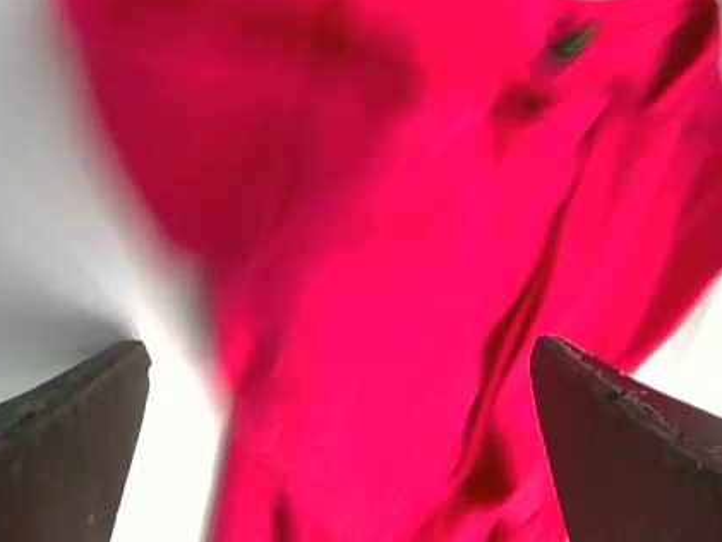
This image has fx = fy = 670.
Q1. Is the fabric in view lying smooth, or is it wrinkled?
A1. The fabric is wrinkled, with several visible creases.

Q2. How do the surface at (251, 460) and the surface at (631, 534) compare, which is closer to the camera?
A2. the surface at (631, 534)

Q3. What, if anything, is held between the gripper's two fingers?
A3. Nothing clearly gripped

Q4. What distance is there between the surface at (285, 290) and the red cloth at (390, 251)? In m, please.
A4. ~0.034 m

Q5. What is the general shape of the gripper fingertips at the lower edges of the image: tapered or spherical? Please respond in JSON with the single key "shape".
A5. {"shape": "tapered"}

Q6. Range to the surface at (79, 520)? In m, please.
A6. ~0.110 m

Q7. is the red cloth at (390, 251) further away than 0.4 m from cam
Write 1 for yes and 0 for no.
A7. 0

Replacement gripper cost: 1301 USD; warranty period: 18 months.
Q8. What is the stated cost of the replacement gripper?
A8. The stated cost of the replacement gripper is 1301 USD.

